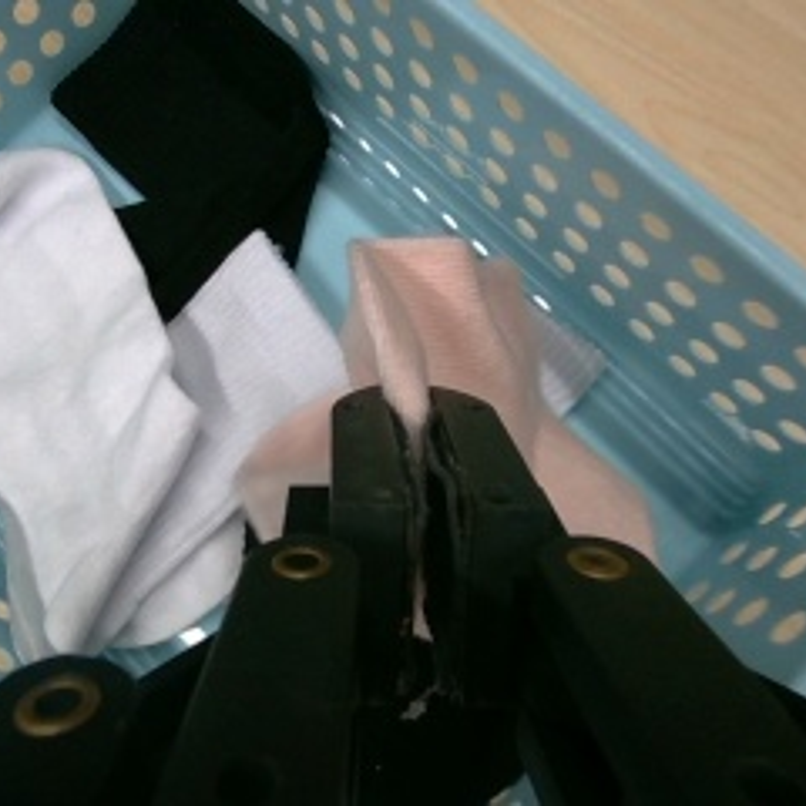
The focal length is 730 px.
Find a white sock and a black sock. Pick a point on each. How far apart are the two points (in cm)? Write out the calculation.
White sock: pixel (48, 387), depth ≈ 23.2 cm
Black sock: pixel (203, 115), depth ≈ 25.3 cm
Difference across the image ≈ 10.5 cm
Depth difference = 25.3 − 23.2 = 2.1 cm
Total distance = √(difference across the image² + depth difference²) = √(10.5² + 2.1²) = 10.7 cm
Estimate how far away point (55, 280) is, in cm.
24.7
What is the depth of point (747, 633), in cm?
16.1
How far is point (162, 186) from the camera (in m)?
0.250
